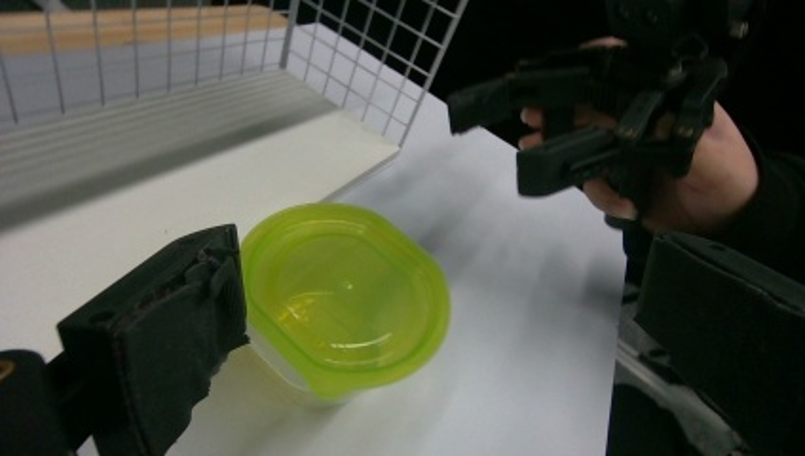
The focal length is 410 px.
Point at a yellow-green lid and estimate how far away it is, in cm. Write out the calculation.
Location: (348, 297)
Edge pixels: (271, 217), (414, 370)
Apparent size = √((414 − 271)² + (370 − 217)²) = 209 px
True size ≈ 10.1 cm
Distance = focal length × true size / apparent size = 410 × 10.1 / 209 = 19.8 cm
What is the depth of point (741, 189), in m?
0.221
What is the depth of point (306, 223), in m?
0.216
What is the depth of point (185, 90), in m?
0.333
